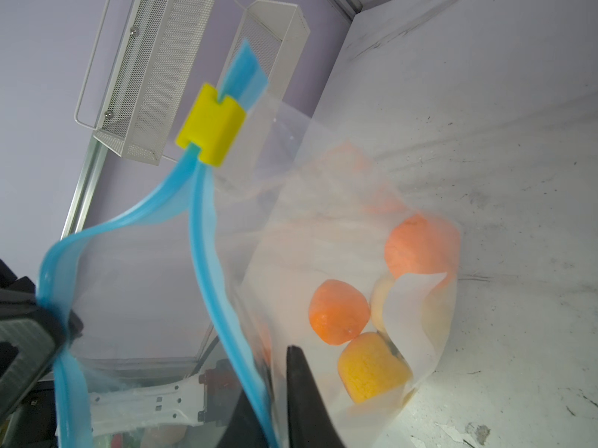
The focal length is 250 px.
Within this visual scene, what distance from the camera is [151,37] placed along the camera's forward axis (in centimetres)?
41.8

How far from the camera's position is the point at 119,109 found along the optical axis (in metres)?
0.43

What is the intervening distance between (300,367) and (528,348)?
11.66 inches

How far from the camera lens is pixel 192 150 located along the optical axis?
64 millimetres

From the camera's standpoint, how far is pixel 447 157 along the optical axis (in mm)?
365

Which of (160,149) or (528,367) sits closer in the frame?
(528,367)

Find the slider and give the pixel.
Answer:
[210,126]

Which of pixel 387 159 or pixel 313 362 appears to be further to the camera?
pixel 387 159

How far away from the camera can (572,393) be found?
24.4 centimetres

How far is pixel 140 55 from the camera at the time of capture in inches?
16.47

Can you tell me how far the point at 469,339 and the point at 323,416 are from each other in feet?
1.01

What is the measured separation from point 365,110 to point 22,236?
2.278ft

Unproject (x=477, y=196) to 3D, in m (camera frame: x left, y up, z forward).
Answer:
(-0.215, 0.032, 0.329)

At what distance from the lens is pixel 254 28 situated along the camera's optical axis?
493 mm

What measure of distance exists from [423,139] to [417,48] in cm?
16.8

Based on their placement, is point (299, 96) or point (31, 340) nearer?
point (31, 340)

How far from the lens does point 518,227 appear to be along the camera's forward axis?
29.5 centimetres

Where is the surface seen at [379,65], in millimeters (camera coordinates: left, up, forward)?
(-154, 289, 499)
